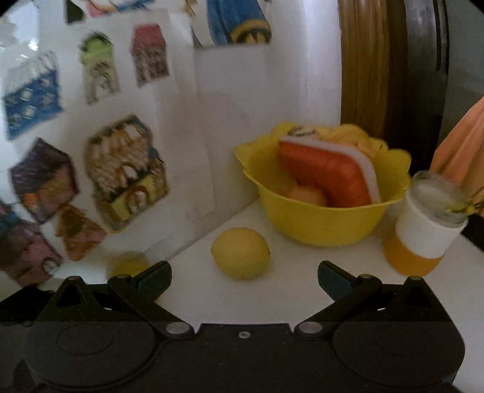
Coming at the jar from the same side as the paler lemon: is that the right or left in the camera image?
Left.
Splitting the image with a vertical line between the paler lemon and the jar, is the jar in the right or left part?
Right.
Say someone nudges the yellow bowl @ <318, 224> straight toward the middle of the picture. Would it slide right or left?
Left.
